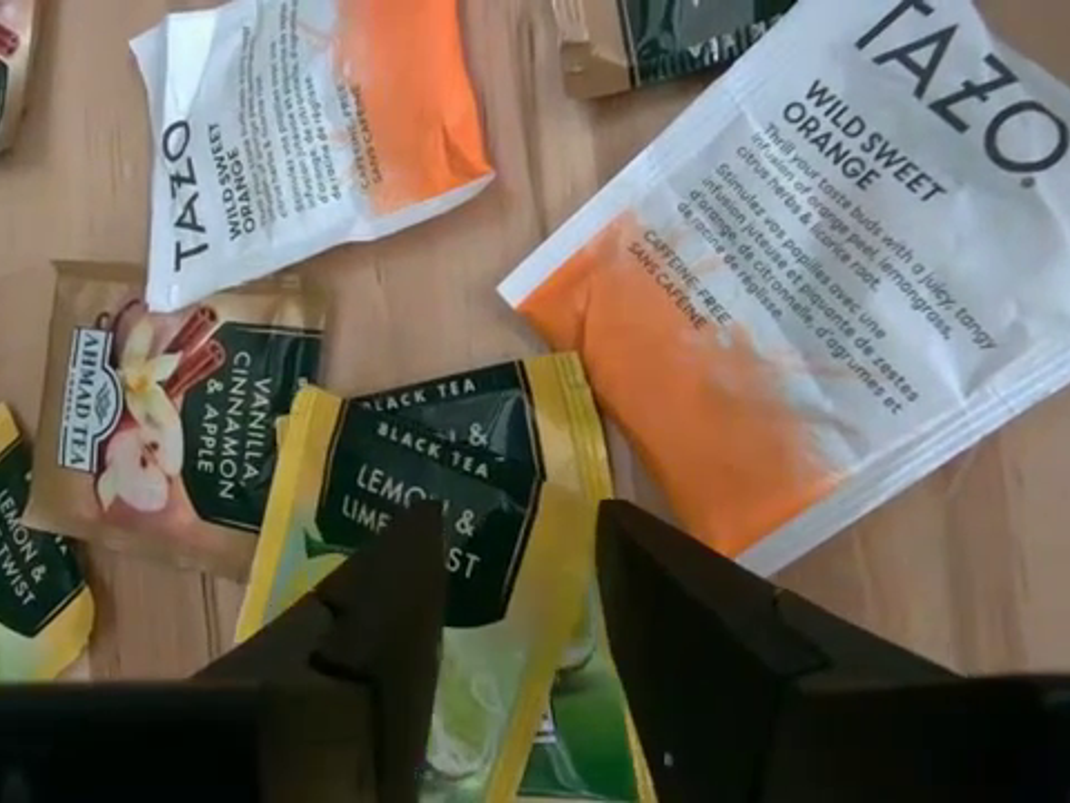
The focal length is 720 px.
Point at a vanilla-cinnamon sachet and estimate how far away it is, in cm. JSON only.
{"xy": [172, 413], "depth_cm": 15.8}
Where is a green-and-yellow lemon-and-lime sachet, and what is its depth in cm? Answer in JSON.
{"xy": [404, 482], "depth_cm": 12.9}
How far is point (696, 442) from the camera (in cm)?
11.2
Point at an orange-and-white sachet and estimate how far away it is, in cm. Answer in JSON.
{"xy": [832, 266], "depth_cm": 10.6}
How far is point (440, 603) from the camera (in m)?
0.10
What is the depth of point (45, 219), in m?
0.18
